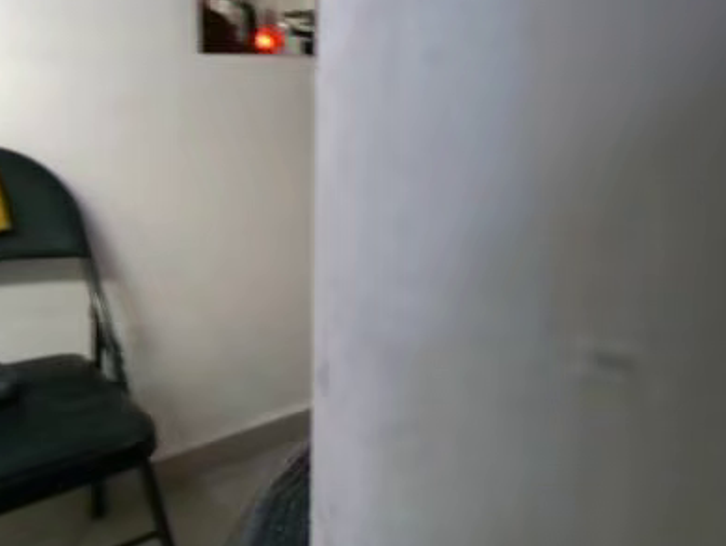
Q1. Tell me how far into the scene the point at (652, 211) sits, measured from the camera. I need it in meters.
A1. 0.042m

Q2. Find the distance between the point at (367, 403) and the point at (708, 246). I need it in meters.
A2. 0.025m

Q3. Please tell me the depth of the point at (648, 97) as seen from the camera. I need it in meters.
A3. 0.041m

Q4. Please report the distance between the lens and the point at (689, 211). I need it in meters.
A4. 0.042m

Q5. Can you tell how far the point at (708, 246) is from the camera? I need it in meters.
A5. 0.042m

